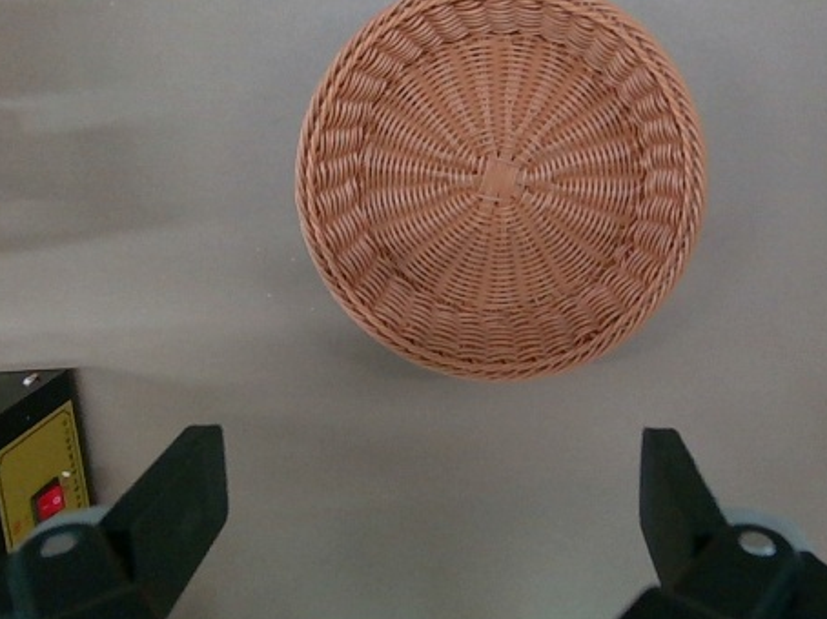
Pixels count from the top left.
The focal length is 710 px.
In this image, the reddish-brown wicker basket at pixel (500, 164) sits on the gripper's right.
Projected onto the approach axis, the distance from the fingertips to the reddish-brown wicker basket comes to 39.0 centimeters.
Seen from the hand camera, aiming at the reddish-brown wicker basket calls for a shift up.
